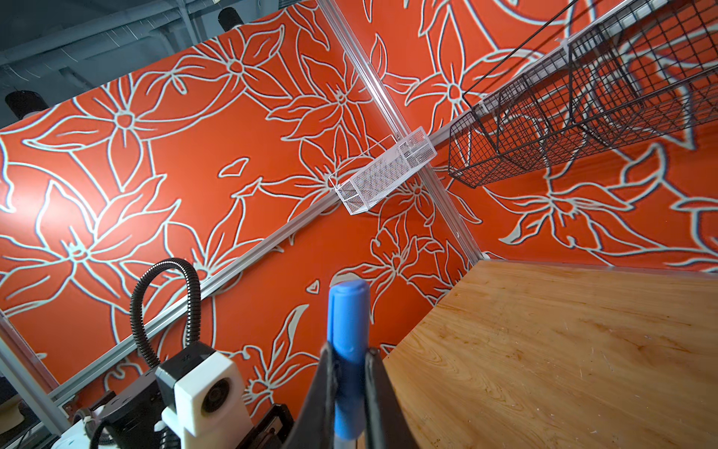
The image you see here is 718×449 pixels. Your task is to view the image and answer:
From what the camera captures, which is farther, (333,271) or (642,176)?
(333,271)

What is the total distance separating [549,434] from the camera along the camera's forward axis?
1.120 ft

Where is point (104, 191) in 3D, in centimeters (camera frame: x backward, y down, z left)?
(-58.1, -5.7, 57.1)

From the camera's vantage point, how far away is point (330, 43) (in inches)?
31.04

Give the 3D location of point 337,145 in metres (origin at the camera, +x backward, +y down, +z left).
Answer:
(-0.763, -0.204, 0.039)

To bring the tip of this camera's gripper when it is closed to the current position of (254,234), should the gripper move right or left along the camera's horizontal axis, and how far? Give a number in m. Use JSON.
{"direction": "left", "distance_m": 0.256}

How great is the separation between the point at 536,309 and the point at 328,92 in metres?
0.749

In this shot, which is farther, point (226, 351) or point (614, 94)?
point (226, 351)

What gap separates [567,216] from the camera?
54.6cm

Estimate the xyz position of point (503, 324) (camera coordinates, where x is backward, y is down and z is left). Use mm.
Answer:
(-542, 216, -330)

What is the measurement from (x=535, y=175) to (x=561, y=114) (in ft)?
0.483

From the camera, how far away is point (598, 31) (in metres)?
0.338

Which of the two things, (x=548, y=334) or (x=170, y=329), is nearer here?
(x=548, y=334)

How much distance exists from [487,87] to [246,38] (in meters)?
0.647

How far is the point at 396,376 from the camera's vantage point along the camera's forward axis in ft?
1.977

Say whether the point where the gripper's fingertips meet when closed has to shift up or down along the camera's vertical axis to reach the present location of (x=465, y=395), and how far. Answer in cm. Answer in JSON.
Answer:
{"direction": "down", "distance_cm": 25.5}

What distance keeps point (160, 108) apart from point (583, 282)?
103.1cm

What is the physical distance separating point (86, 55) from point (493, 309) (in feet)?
9.463

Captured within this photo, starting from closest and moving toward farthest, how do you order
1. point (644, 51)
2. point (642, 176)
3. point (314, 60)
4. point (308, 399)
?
point (308, 399)
point (644, 51)
point (642, 176)
point (314, 60)

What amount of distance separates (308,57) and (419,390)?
2.861ft

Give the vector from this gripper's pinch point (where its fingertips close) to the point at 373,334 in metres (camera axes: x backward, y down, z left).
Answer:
(-0.645, 0.272, -0.068)

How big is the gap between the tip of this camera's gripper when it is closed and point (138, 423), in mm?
221

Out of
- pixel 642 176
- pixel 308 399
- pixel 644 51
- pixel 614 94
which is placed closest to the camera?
pixel 308 399

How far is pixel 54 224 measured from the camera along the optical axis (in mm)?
549

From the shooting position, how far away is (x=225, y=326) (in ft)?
2.051

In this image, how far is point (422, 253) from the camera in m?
0.814

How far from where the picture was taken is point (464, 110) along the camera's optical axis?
606 millimetres
